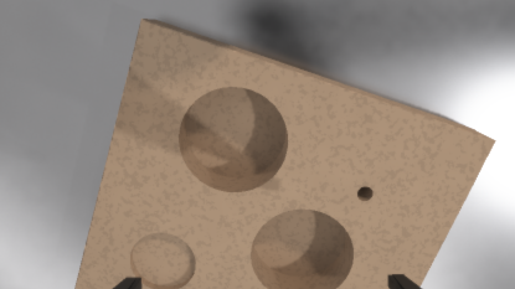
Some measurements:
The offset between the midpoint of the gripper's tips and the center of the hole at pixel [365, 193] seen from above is 2 in.
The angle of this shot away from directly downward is 16 deg.
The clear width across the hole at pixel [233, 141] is 2 in.
